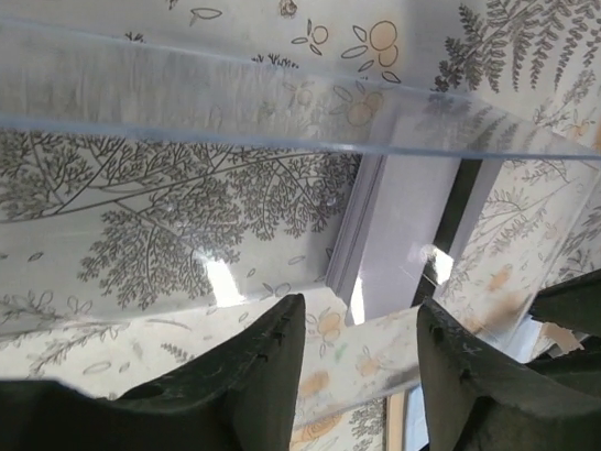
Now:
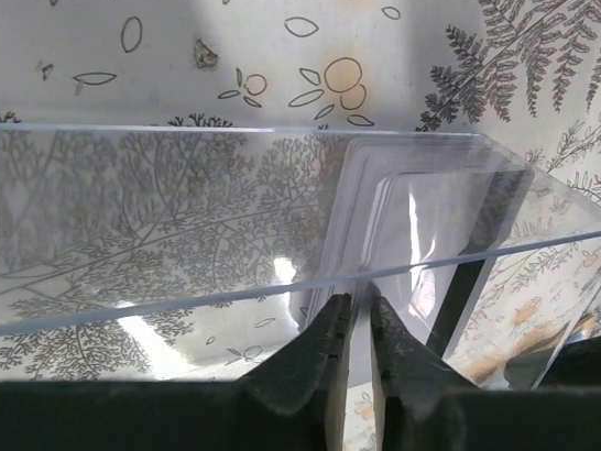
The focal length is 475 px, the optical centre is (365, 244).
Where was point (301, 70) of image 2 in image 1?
[353, 27]
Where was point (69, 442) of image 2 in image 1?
on the gripper
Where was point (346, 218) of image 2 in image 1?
[373, 163]
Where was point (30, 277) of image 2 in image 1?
[122, 192]
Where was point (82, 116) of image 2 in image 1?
[191, 44]
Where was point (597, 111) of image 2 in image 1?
[561, 93]
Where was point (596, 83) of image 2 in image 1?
[561, 67]
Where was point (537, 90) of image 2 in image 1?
[520, 68]
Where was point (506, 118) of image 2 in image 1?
[496, 89]
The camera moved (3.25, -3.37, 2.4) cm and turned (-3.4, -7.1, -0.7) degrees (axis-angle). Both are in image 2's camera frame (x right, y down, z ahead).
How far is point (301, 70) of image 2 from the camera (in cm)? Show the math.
Same point in image 1: (353, 27)
Lens distortion: small
Corrected for the turn = (353, 27) rotated by (3.4, 7.1, 0.7) degrees = (415, -9)
Shift in x = 415 - 301 = 114 px
Pixels from centre = 415 - 365 = 50 px
Depth = (focal length * move right - pixels from centre * move ahead) / shift = (475 * 3.25 - 50 * 2.4) / 114 = (1543.75 - 120) / 114 = 1423.75 / 114 = 12.5 cm
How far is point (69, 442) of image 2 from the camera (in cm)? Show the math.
Same point in image 1: it moves with the camera, so can't triangulate
Estimated depth ≈ 3.1 cm
